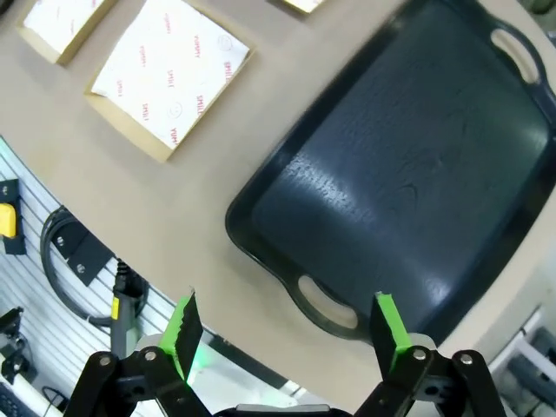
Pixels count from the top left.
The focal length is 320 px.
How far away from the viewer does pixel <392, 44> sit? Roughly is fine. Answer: It's roughly 11 in from the lens.
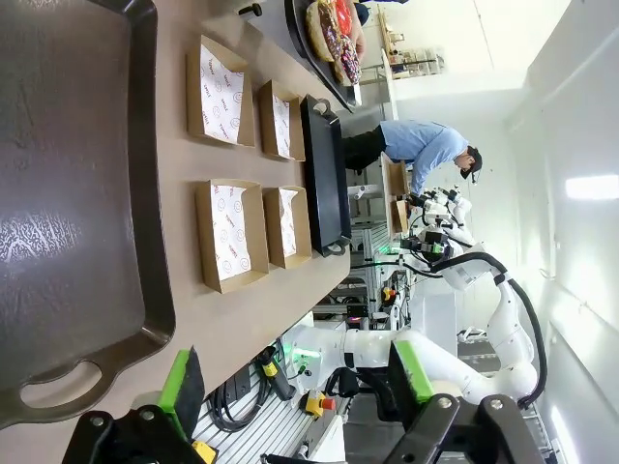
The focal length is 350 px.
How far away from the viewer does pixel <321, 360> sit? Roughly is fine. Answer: It's roughly 40 in from the lens.
